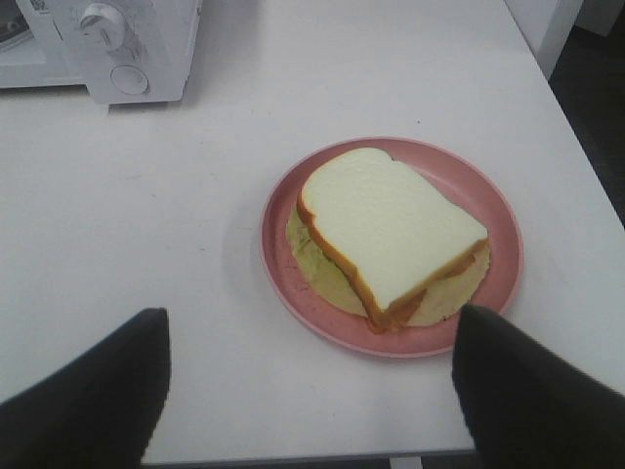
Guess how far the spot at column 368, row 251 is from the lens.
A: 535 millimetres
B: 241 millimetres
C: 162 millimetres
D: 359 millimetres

D

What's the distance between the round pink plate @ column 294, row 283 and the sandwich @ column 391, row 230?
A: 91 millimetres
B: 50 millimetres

A

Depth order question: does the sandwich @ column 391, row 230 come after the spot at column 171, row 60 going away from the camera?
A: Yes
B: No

B

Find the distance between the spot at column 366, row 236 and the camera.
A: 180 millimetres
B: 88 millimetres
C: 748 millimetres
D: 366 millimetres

D

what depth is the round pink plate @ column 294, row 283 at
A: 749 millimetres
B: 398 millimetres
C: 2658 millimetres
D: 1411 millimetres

B

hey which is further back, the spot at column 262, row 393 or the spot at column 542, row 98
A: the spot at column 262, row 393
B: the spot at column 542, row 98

B

